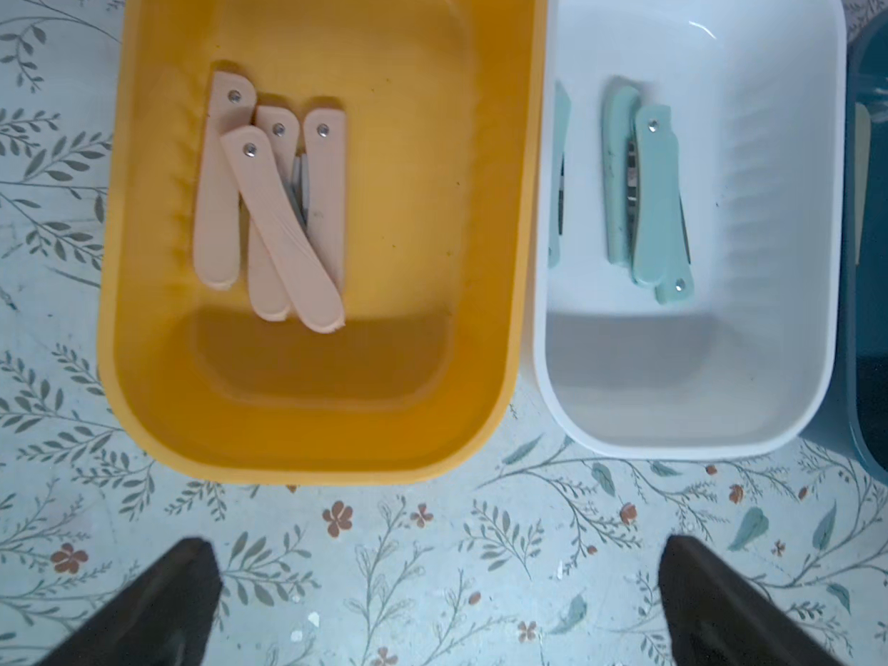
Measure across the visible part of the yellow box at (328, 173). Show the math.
Actual size ≈ 16.1 cm
Edges: (112, 158), (536, 189)
Size in pixels = sqrt((536 - 112)^2 + (189 - 158)^2) = 425 px
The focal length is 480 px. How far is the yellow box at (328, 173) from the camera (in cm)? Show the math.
Depth = focal length * actual size / size in pixels = 480 * 16.1 / 425 = 18.2 cm
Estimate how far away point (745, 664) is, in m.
0.066
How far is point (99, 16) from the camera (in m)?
0.231
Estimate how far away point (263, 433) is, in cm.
22.0
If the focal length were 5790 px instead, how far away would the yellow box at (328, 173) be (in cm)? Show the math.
Depth = focal length * actual size / size in pixels = 5790 * 16.1 / 425 = 219.3 cm
